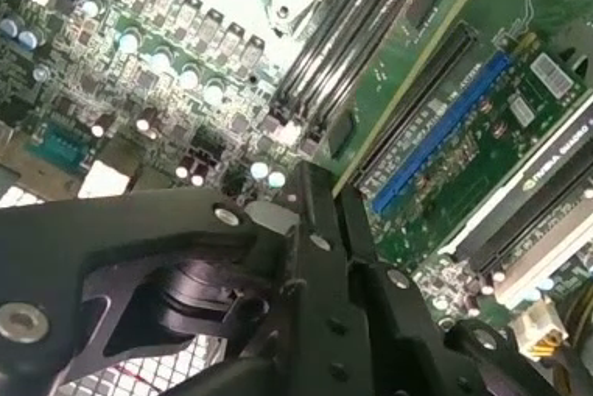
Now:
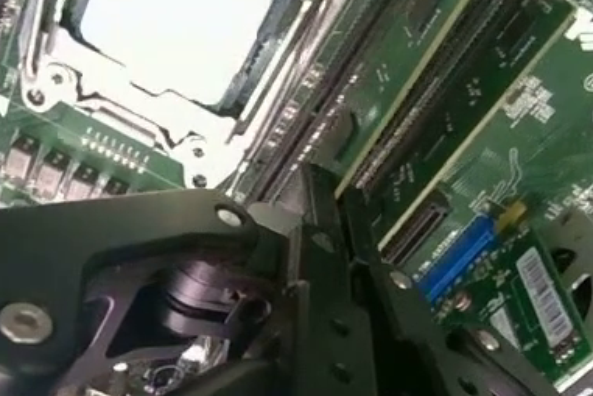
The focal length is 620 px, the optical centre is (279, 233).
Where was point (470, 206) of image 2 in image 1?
[492, 41]
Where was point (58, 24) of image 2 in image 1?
out of view
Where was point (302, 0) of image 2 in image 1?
out of view
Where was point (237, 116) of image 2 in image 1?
out of view
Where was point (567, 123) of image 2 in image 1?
out of view
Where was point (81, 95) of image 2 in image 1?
out of view
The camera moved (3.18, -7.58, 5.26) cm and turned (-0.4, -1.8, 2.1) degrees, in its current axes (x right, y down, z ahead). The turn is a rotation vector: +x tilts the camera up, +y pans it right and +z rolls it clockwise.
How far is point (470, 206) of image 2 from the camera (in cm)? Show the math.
Match in image 1: (492, 41)
Lens distortion: small
Without the rotation = (492, 41) rotated by (0.4, 1.8, -2.1) degrees = (507, 26)
Parallax in y = 26 - 206 = -180 px
Pixels from centre = 26 - 233 = -207 px
Depth = (focal length * move down - pixels from centre * move ahead) / parallax = (620 * (-7.58) - (-207) * 5.26) / (-180) = (-4699.6 - (-1088.82)) / (-180) = -3610.78 / (-180) = 20.1 cm
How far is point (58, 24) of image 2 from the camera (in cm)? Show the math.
Match in image 1: out of view, so can't triangulate
Estimated depth ~ 17.0 cm
